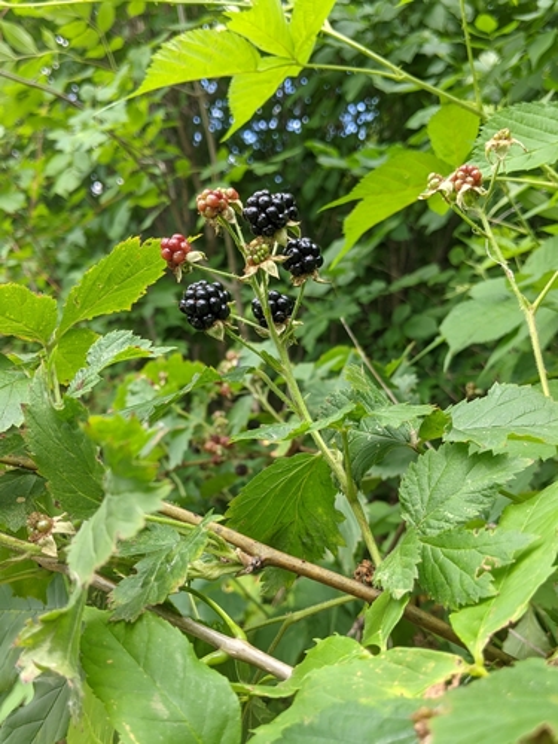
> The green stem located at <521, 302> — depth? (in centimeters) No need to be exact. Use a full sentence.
From the viewpoint of this photo, the green stem located at <521, 302> is 34cm away.
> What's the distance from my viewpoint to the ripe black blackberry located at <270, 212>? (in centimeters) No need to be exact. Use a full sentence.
The ripe black blackberry located at <270, 212> appears at a camera distance of 30cm.
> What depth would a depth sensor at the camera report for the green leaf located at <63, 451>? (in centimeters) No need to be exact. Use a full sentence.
The green leaf located at <63, 451> sits 25cm from the camera.
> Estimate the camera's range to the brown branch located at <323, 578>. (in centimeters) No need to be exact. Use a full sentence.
The distance between the lens and the brown branch located at <323, 578> is 28cm.
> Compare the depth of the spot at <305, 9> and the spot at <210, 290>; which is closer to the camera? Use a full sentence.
Of the spot at <305, 9> and the spot at <210, 290>, the lower depth value goes to the spot at <210, 290>.
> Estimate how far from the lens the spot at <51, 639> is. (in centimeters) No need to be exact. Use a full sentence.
The camera is separated from the spot at <51, 639> by 22cm.
